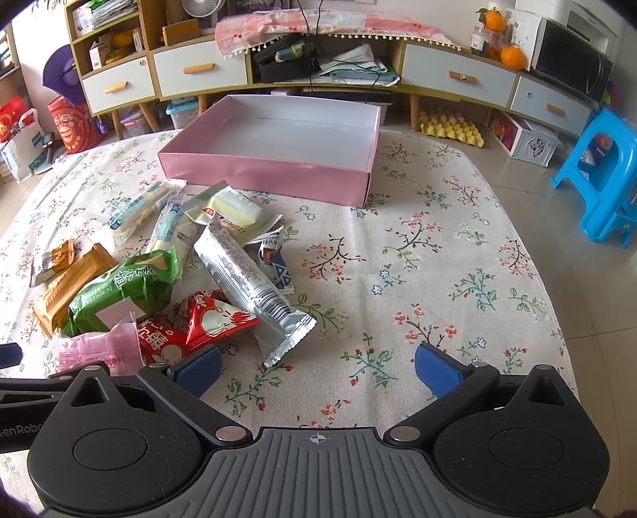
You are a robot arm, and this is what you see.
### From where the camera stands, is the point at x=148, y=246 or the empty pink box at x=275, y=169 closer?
the point at x=148, y=246

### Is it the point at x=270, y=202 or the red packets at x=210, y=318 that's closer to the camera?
the red packets at x=210, y=318

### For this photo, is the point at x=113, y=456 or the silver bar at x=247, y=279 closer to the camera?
the point at x=113, y=456

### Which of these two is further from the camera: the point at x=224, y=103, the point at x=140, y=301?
the point at x=224, y=103

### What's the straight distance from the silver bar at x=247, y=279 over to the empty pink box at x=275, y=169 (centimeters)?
about 14 centimeters

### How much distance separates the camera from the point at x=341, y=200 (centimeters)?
about 30 centimeters

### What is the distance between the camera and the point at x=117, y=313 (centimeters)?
about 18 centimeters

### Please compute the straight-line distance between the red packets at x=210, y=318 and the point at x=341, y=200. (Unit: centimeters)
about 18 centimeters

